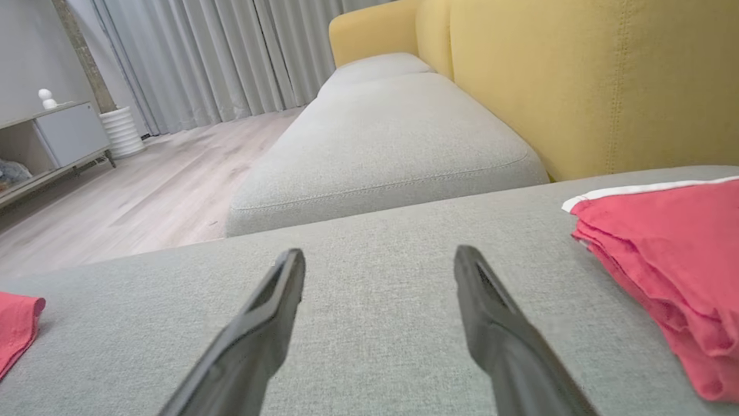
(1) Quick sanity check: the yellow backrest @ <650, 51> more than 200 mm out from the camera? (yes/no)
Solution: Yes.
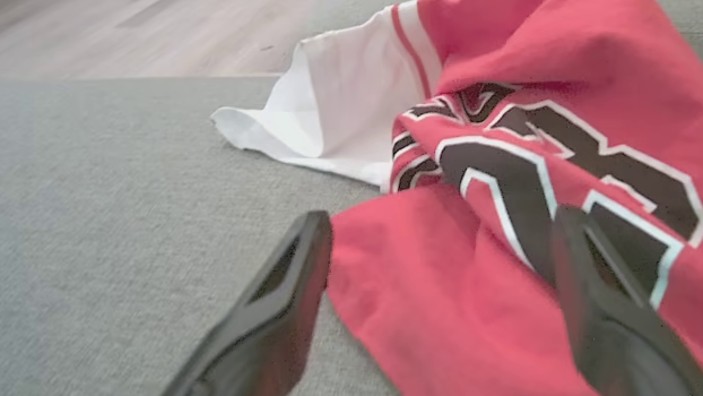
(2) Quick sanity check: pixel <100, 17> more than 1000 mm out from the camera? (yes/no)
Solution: Yes.
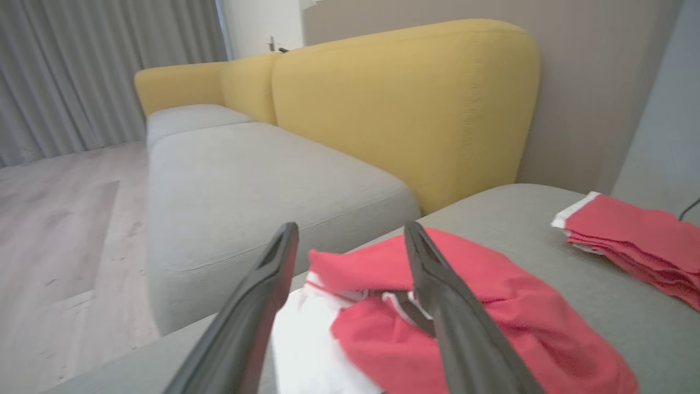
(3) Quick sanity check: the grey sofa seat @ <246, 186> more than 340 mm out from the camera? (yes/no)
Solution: Yes.
